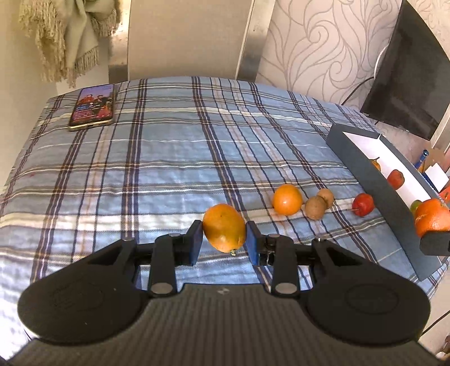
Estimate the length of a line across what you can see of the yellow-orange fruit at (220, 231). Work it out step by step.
Actual size: about 3.0 cm
Edges: (211, 244), (237, 211)
Apparent size = sqrt((237 - 211)^2 + (244 - 211)^2) = 42 px
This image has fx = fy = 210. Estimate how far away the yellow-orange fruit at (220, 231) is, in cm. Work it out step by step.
Distance from the camera = focal length * actual size / apparent size = 210 * 3.0 / 42 = 15.0 cm
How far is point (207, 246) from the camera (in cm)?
17.0
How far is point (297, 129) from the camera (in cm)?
36.8
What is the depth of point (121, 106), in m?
0.316
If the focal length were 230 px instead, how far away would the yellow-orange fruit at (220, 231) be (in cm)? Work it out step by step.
Distance from the camera = focal length * actual size / apparent size = 230 * 3.0 / 42 = 16.4 cm
